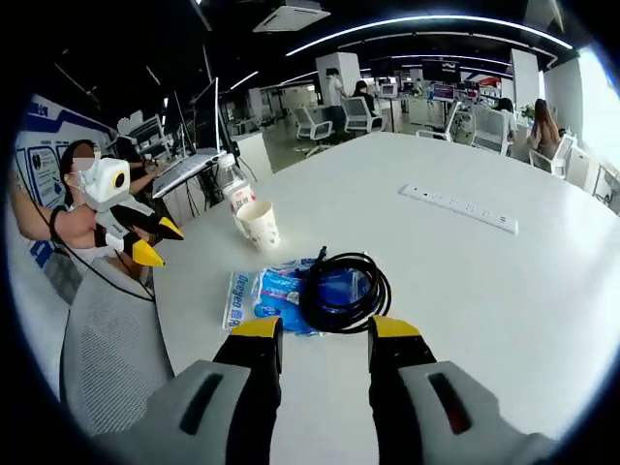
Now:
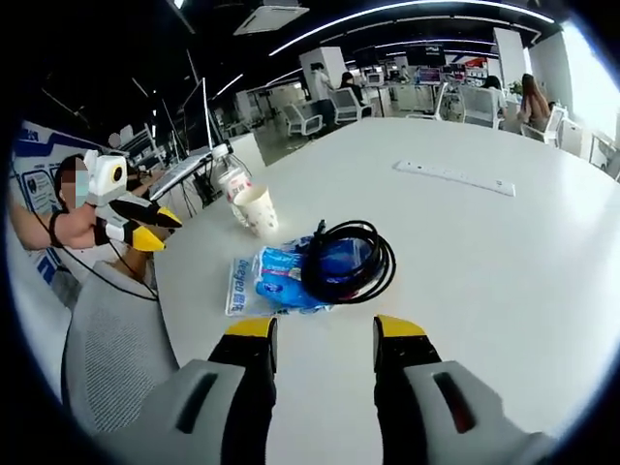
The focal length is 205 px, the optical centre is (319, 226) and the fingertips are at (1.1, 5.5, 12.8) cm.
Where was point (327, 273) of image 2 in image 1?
[325, 302]
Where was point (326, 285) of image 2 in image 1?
[323, 313]
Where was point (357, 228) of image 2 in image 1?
[358, 260]
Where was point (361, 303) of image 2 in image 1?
[356, 333]
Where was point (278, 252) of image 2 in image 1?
[278, 275]
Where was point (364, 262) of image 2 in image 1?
[362, 296]
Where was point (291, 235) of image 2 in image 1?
[291, 255]
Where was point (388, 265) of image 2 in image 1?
[384, 300]
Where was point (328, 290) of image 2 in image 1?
[325, 318]
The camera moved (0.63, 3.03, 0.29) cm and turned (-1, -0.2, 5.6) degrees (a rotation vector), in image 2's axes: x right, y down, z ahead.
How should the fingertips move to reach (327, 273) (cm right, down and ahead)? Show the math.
Same point in image 1: (325, 302)
Lens distortion: too large to triangulate
Estimated depth ≈ 22.4 cm
Right of the camera = (x - centre x) · depth / focal length = (327 - 319) · 22.4 / 205 = 0.9 cm
Down from the camera = (y - centre y) · depth / focal length = (273 - 226) · 22.4 / 205 = 5.1 cm
Offset = (right, down, depth) - fingertips = (0.9, 5.1, 22.4) - (1.1, 5.5, 12.8) = (-0.2, -0.4, 9.6) cm
If I closed now, would that point be between the fingertips? no
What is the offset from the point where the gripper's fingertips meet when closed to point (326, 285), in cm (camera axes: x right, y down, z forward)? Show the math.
Same point in image 1: (323, 313)
Lens distortion: too large to triangulate
Estimated depth ≈ 21.6 cm
Right of the camera ≈ 0.8 cm
Down from the camera ≈ 6.4 cm
Offset = (right, down, depth) - fingertips = (0.8, 6.4, 21.6) - (1.1, 5.5, 12.8) = (-0.3, 0.9, 8.8) cm
If I closed now, would that point be between the fingertips? no
